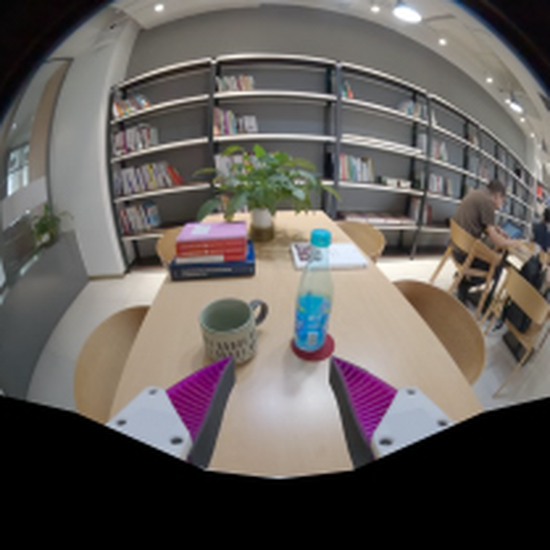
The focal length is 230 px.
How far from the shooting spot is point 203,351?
0.423 metres

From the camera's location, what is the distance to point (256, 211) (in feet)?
2.671

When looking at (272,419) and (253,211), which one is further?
(253,211)

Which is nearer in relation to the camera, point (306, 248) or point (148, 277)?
point (306, 248)

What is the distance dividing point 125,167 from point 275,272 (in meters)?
2.244

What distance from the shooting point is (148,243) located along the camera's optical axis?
2.357 metres

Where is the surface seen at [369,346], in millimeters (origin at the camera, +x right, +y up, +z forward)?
(194, -147, 429)

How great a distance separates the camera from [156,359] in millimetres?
394

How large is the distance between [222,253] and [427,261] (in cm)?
269.3

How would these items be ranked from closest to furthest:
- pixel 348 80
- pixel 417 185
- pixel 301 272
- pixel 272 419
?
pixel 272 419 < pixel 301 272 < pixel 348 80 < pixel 417 185

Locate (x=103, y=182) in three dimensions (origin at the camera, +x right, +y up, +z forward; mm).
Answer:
(-1646, 867, 1592)

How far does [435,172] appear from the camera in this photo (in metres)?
2.078

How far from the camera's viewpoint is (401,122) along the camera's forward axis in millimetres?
1805

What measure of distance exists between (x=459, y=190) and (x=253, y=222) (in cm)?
308.5

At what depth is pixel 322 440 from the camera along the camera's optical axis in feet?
0.873

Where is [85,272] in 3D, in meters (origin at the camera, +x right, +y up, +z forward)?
(-2.206, 0.016, 1.970)

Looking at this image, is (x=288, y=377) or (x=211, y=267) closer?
(x=288, y=377)

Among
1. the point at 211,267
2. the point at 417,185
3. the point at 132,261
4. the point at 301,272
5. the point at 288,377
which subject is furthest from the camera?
the point at 132,261

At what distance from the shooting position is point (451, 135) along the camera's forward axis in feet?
5.124

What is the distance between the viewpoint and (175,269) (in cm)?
62.6

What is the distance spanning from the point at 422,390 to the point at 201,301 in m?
0.539

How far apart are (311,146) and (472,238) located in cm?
167.5

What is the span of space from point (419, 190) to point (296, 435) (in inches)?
100.15
